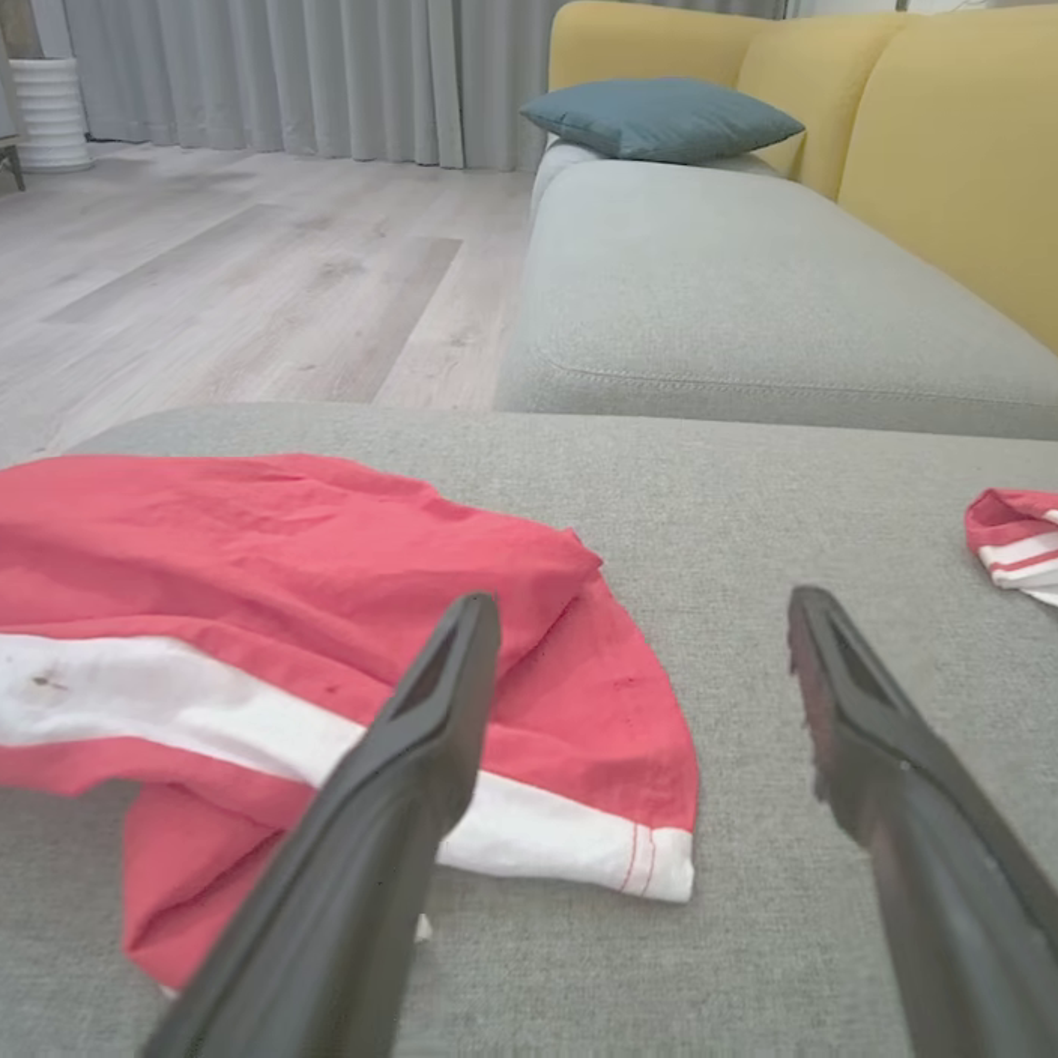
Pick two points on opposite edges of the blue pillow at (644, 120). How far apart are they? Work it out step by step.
True span: about 61.5 cm
Opposite edges: (529, 120), (798, 120)
Span in pixels = 798 - 529 = 269 px
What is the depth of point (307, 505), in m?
0.246
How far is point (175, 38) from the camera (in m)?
2.997
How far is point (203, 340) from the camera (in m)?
1.410
